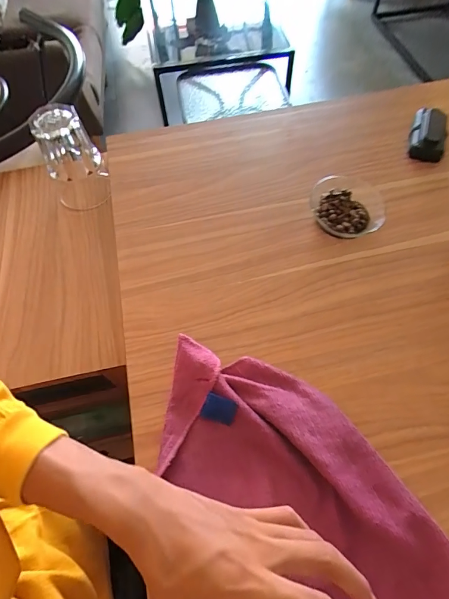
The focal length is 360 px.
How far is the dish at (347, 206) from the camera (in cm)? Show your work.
Edges: (310, 206), (384, 206)
Real span: about 10.4 cm
Span in the image = 384 - 310 = 74 px
Distance from the camera = focal length * real span / span in the image = 360 * 10.4 / 74 = 50.6 cm
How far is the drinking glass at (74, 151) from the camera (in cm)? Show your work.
Edges: (49, 104), (94, 208)
Real span: about 17.2 cm
Span in the image = sqrt((94 - 49)^2 + (208 - 104)^2) = 113 px
Distance from the camera = focal length * real span / span in the image = 360 * 17.2 / 113 = 54.8 cm
